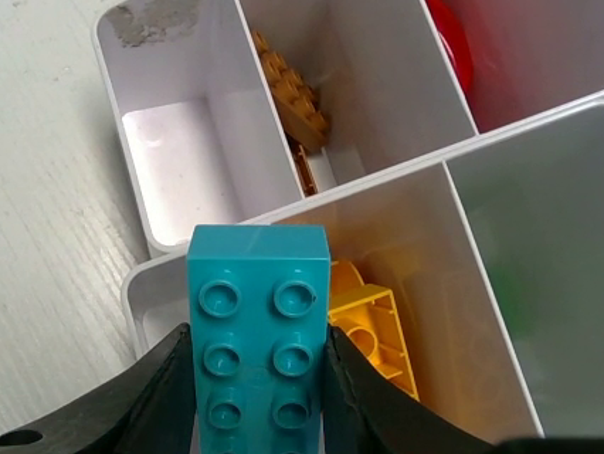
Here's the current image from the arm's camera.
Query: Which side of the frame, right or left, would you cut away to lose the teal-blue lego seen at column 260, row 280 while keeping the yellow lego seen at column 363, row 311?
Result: Left
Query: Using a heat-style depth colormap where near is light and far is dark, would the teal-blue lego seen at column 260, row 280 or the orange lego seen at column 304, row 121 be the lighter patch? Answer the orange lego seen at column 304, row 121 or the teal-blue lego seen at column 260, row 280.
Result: The teal-blue lego
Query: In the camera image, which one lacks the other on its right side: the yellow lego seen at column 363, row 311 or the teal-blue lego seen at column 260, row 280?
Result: The yellow lego
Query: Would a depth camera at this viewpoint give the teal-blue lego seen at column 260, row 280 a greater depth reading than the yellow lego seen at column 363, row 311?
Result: No
